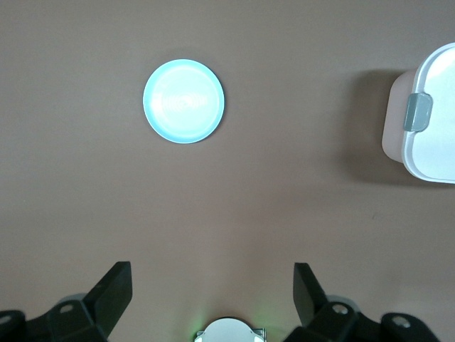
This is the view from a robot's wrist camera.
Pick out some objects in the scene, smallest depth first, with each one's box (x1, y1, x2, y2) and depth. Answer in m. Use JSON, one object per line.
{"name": "white plastic food container", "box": [382, 43, 455, 183], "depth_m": 0.483}
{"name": "light blue round lid", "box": [143, 59, 225, 143], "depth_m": 0.632}

